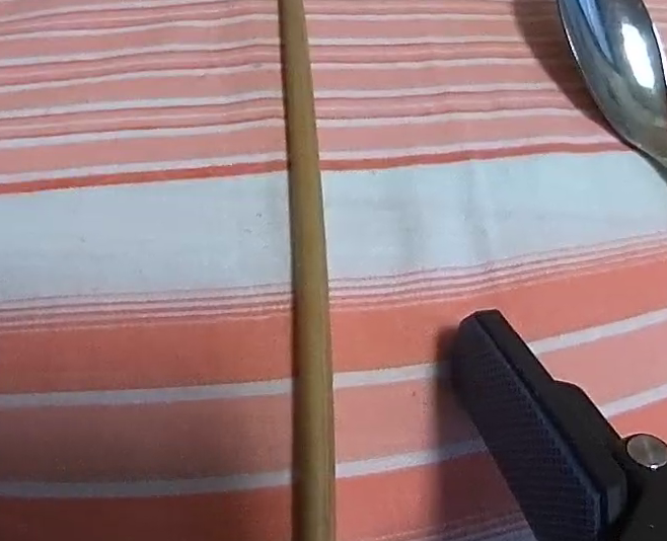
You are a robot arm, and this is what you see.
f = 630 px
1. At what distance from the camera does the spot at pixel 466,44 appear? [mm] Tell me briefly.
Looks like 157 mm.
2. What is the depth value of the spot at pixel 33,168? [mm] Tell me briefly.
Estimated at 121 mm.
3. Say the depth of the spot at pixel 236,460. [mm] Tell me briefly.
Maybe 107 mm.
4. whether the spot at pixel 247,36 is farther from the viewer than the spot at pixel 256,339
yes
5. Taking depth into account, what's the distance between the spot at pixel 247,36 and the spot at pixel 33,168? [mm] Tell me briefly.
~62 mm
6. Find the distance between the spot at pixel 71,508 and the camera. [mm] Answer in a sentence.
I'd say 97 mm.
